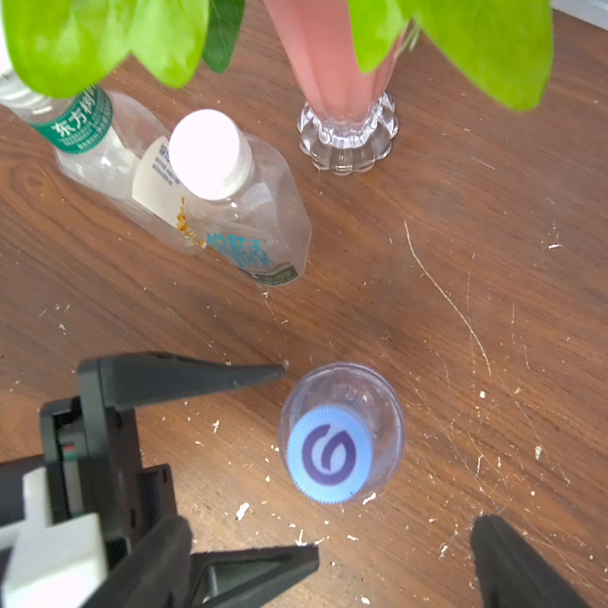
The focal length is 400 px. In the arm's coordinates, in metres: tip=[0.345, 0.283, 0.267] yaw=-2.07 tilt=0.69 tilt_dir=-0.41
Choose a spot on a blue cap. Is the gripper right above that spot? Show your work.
Blue cap: at (332, 444)
Spot straight below the gripper: (326, 494)
Error right in the picture ≈ 0.003 m
Error up in the picture ≈ 0.016 m
Picture right, in the arm's axes = (cos(yaw), sin(yaw)) = (cos(-2.07), sin(-2.07)) = (-0.479, -0.878)
Picture up, in the arm's axes = (-sin(yaw), cos(yaw)) = (0.878, -0.479)
Move = error right × picture right + error up × picture up = 0.003 × (-0.479, -0.878) + 0.016 × (0.878, -0.479) = (0.013, -0.010) m
Goal = tip + move = (0.345, 0.283) + (0.013, -0.010) = (0.358, 0.273) m
Distance to move = √(0.013² + (-0.010)²) = 0.016 m
Lined up (within 0.02 m)? 0.016 < 0.02, so yes
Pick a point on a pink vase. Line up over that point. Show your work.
Pink vase: at (348, 122)
Spot straight below the gripper: (326, 494)
Error right in the picture ≈ 0.012 m
Error up in the picture ≈ 0.243 m
Picture right, in the arm's axes = (cos(yaw), sin(yaw)) = (cos(-2.07), sin(-2.07)) = (-0.479, -0.878)
Picture up, in the arm's axes = (-sin(yaw), cos(yaw)) = (0.878, -0.479)
Move = error right × picture right + error up × picture up = 0.012 × (-0.479, -0.878) + 0.243 × (0.878, -0.479) = (0.208, -0.127) m
Goal = tip + move = (0.345, 0.283) + (0.208, -0.127) = (0.553, 0.156) m
Distance to move = √(0.208² + (-0.127)²) = 0.244 m
Lined up before moving (within 0.02 m)? 0.244 ≥ 0.02, so no
